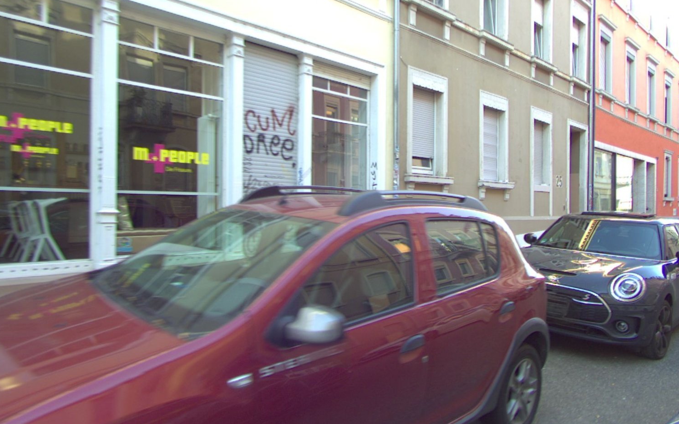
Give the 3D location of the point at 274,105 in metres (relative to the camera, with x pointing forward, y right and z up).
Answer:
(6.65, -0.98, 1.52)

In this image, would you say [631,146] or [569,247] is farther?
[631,146]

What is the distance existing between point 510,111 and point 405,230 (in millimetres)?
9665

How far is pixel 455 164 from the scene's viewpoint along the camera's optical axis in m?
9.62

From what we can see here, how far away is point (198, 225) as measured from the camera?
2679 millimetres

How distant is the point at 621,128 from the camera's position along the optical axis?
665 inches

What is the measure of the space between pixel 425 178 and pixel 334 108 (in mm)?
2271

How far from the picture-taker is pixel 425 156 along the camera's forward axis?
9.76 m

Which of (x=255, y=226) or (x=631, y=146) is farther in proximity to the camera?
(x=631, y=146)

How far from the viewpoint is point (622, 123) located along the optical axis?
1690 cm

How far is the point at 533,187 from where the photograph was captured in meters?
12.0

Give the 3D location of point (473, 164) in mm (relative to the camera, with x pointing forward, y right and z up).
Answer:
(10102, 2935, 994)

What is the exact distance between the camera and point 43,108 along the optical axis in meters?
8.47

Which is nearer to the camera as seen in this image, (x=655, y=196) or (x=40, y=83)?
(x=40, y=83)

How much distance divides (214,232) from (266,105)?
439 cm

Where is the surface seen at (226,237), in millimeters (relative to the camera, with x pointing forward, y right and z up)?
(2313, -587, -128)

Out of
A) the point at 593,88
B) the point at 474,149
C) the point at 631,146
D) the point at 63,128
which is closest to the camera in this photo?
the point at 63,128

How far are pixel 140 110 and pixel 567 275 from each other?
880 centimetres

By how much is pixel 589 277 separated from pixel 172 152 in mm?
5024

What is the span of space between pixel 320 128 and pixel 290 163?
108 inches

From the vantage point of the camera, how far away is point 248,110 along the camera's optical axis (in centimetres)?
636

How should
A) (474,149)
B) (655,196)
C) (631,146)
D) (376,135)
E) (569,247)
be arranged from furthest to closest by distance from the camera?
(655,196) → (631,146) → (474,149) → (376,135) → (569,247)

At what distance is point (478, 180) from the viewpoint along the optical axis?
10242 millimetres
